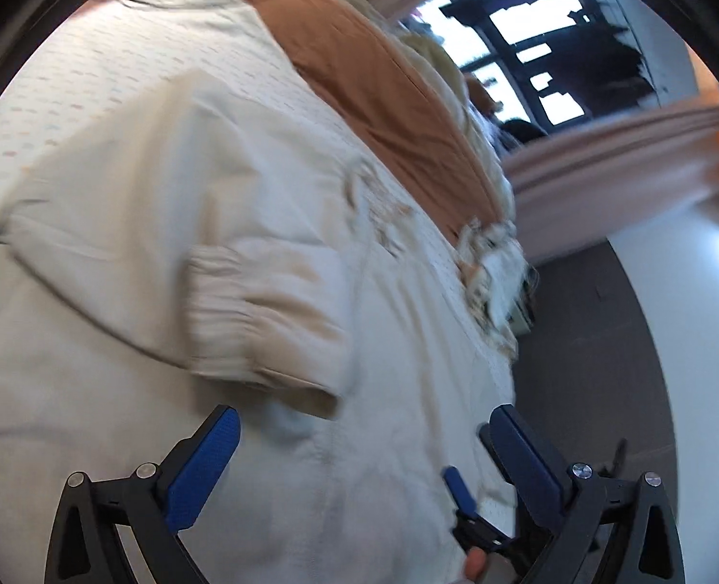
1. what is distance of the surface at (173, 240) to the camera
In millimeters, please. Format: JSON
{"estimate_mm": 181}
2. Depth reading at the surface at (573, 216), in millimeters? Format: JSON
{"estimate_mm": 1361}
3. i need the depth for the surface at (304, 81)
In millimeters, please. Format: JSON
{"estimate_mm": 426}
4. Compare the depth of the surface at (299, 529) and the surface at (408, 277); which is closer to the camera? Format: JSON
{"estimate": "surface at (299, 529)"}
